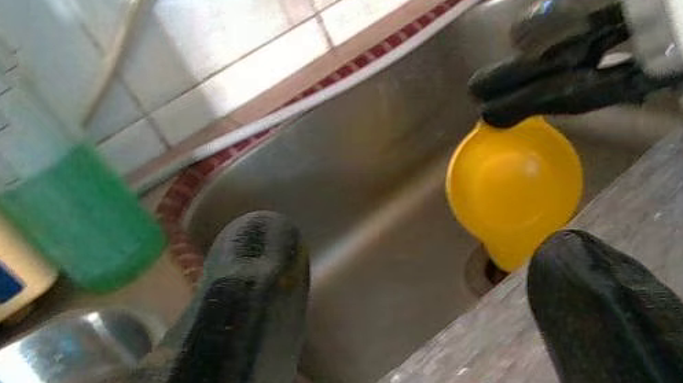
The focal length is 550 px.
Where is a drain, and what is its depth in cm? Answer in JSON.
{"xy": [484, 275], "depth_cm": 45.3}
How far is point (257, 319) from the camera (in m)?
0.069
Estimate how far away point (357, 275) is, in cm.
50.0
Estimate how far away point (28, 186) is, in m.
0.295
